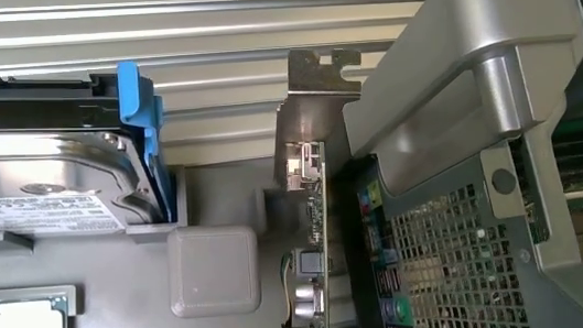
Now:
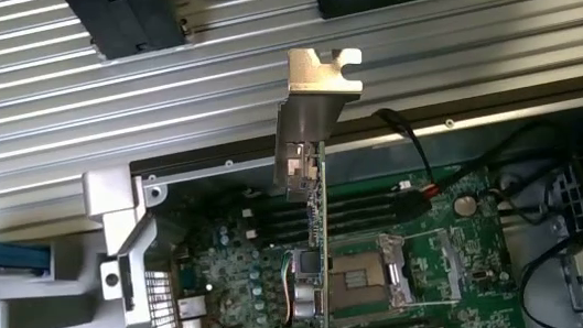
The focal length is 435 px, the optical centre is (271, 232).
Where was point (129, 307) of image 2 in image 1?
[540, 236]
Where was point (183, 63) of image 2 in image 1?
out of view
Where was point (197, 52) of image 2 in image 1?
out of view
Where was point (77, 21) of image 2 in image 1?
out of view
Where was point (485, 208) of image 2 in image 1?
out of view
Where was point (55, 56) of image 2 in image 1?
out of view
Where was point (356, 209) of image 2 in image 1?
out of view
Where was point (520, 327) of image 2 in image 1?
out of view
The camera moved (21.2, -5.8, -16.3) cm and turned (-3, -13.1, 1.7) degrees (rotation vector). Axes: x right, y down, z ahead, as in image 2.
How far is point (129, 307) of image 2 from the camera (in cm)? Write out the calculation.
Match in image 1: (540, 236)
Lens distortion: small
Without the rotation = (540, 236) rotated by (3, 13.1, -1.7) degrees = (704, 200)
Shift in x = 704 - 129 = 575 px
Pixels from centre = 704 - 271 = 433 px
Depth = (focal length * move right - pixels from centre * move ahead) / shift = (435 * 21.2 - 433 * (-16.3)) / 575 = (9222 - (-7057.9)) / 575 = 16279.9 / 575 = 28.3 cm
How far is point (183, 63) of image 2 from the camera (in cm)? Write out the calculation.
Match in image 1: out of view, so can't triangulate
Depth by eye ≈ 46.4 cm
